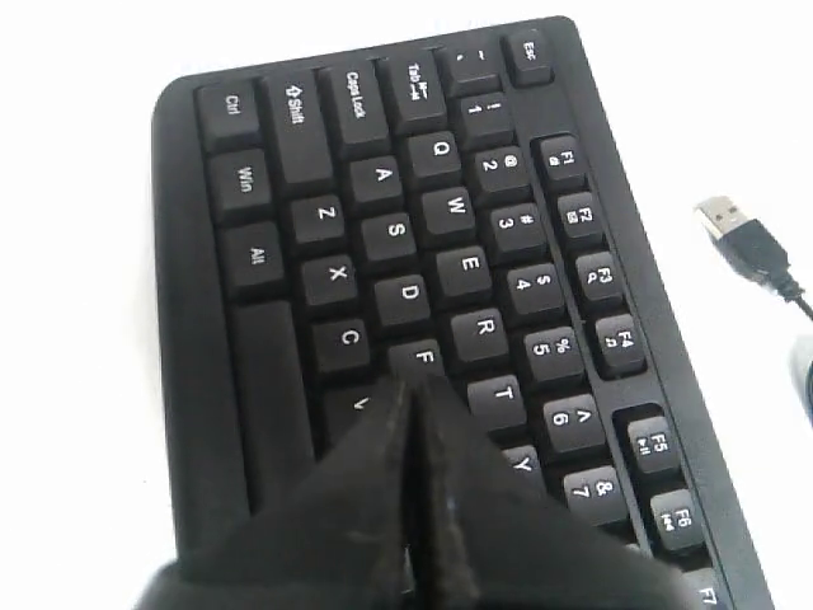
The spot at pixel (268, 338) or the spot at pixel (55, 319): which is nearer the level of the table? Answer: spot at pixel (55, 319)
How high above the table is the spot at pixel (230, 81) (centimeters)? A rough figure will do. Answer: 2
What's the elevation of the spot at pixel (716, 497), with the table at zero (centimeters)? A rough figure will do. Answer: 2
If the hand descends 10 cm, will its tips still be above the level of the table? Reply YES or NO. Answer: NO.
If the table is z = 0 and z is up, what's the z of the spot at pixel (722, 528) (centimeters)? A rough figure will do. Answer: 2
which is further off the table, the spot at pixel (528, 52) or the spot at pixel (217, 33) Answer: spot at pixel (528, 52)
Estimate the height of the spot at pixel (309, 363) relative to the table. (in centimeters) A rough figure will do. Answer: 2
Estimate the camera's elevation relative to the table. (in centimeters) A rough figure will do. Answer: 19
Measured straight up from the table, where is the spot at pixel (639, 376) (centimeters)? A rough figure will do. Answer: 2
